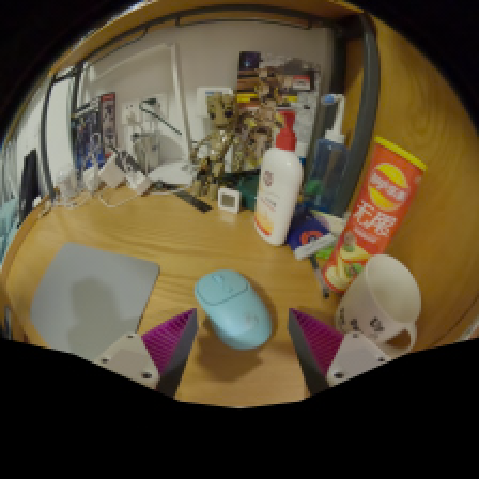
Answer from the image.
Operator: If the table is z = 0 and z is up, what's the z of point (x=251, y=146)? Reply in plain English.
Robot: It's 9.6 cm up.
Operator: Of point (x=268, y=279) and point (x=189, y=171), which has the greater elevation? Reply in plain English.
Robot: Point (x=189, y=171) is higher.
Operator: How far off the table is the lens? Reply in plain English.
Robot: The camera is at 20.9 cm.
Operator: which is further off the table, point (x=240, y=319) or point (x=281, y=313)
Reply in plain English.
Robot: It's point (x=240, y=319).
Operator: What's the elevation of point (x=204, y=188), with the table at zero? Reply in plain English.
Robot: Its height is 2.1 cm.
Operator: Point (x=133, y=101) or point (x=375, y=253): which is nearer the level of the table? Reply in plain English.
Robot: It's point (x=375, y=253).
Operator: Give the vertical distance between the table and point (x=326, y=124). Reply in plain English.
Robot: It's 19.0 cm up.
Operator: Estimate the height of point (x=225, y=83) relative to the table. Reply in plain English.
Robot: It's 26.6 cm up.
